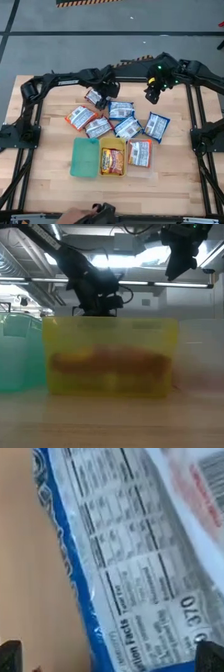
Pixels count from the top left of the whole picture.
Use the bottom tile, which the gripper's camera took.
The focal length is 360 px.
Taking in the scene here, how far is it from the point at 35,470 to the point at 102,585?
0.207 feet

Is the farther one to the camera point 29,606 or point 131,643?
point 29,606

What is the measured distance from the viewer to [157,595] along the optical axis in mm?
146

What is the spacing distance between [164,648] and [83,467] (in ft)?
0.28

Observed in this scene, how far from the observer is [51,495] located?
0.16m

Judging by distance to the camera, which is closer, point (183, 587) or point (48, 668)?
point (183, 587)

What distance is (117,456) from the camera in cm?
15.6

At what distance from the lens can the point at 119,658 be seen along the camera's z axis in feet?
0.48

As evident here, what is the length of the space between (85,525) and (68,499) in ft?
0.04

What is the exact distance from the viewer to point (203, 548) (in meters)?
0.14

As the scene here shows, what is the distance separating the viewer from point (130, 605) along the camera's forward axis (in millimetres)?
147

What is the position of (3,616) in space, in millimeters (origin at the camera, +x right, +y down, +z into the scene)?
(-57, 29, 179)

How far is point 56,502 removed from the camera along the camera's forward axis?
15.7 cm

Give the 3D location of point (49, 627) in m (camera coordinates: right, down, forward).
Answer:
(-0.032, 0.034, 0.176)

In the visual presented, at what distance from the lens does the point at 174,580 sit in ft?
0.48

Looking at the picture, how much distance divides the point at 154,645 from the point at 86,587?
0.04 metres
